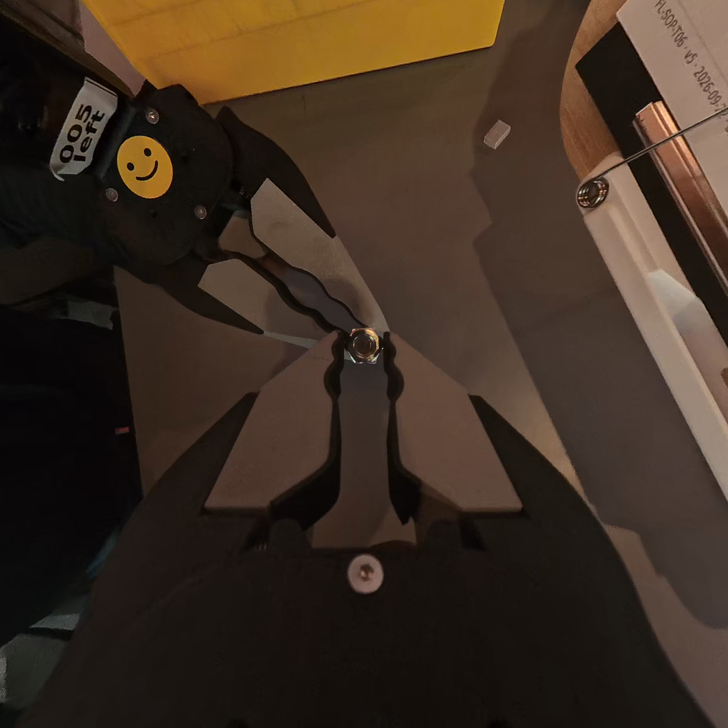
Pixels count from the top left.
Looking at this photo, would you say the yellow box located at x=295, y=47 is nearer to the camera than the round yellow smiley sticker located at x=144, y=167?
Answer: No.
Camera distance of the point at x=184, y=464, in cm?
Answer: Approx. 7.2cm.
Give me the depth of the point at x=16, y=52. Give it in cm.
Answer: Approx. 7.9cm.
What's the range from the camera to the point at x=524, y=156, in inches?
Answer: Approx. 8.8in.
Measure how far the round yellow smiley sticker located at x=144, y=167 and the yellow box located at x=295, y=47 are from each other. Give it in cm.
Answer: Approx. 18.5cm.
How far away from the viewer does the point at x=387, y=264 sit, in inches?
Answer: Approx. 9.5in.
